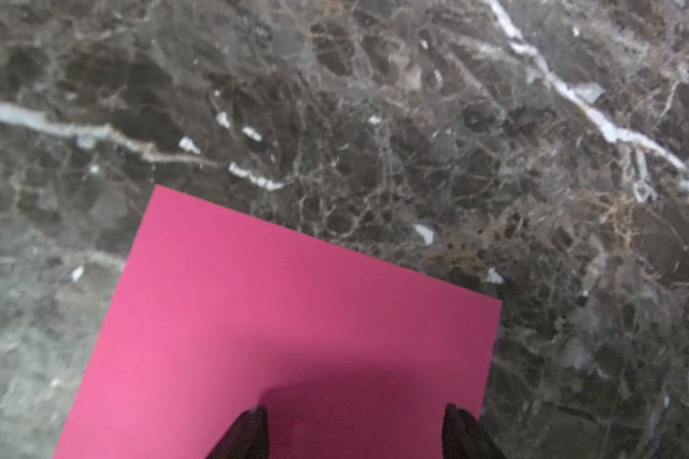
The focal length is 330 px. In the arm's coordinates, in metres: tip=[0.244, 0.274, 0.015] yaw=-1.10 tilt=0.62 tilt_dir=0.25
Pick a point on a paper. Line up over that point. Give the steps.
Paper: at (251, 315)
Going straight down, the gripper lands at: (349, 412)
Gap right in the image ≈ -0.031 m
Gap up in the image ≈ 0.028 m
Image right, in the arm's axes = (cos(yaw), sin(yaw)) = (cos(-1.10), sin(-1.10)) = (0.454, -0.891)
Image up, in the arm's axes = (-sin(yaw), cos(yaw)) = (0.891, 0.454)
Move = gap right · image right + gap up · image up = -0.031 · (0.454, -0.891) + 0.028 · (0.891, 0.454) = (0.011, 0.040) m
New position = tip + move = (0.244, 0.274) + (0.011, 0.040) = (0.255, 0.314) m
Distance to move = √(0.011² + 0.040²) = 0.041 m
Lined up before moving (within 0.02 m)? 0.041 ≥ 0.02, so no
